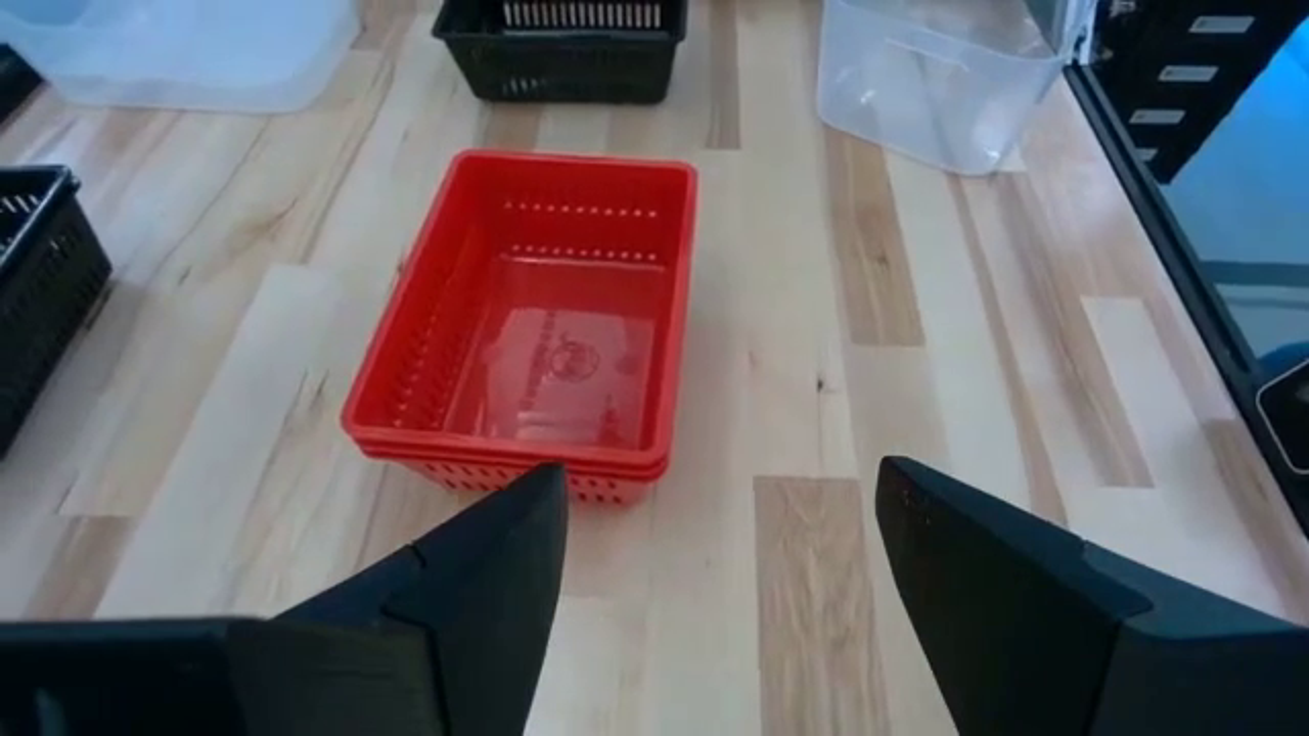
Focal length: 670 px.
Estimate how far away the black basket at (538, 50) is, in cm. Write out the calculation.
Real span: about 14.0 cm
Edge pixels: (450, 52), (673, 52)
Apparent span = 673 - 450 = 223 px
Distance = focal length * real span / apparent span = 670 * 14.0 / 223 = 42.1 cm
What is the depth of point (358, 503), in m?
0.29
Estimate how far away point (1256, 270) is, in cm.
153.1
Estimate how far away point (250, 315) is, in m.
0.35
